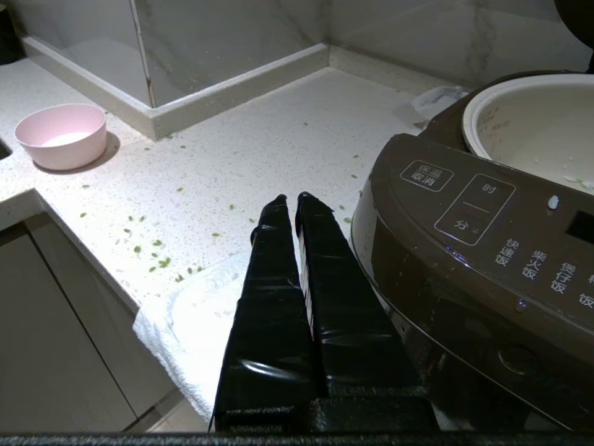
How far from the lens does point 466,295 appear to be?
0.171m

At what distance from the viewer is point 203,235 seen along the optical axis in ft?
1.460

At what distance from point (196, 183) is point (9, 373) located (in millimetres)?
470

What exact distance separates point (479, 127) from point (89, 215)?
426 millimetres

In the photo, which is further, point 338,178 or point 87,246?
point 338,178

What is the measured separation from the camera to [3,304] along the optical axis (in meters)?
0.552

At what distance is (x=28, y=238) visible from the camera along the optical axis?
536 mm

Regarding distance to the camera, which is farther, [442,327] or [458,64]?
[458,64]

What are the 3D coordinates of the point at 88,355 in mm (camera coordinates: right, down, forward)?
(-406, 259, 738)

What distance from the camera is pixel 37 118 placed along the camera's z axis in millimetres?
545

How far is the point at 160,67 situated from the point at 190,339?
0.400 metres

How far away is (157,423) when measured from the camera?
1.013 metres

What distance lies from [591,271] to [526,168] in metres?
0.269

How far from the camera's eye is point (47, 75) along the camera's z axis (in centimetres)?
74.0

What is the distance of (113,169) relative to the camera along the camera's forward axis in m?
0.531

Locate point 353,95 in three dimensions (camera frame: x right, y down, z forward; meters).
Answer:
(0.100, -0.230, 0.722)

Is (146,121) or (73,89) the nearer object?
(146,121)
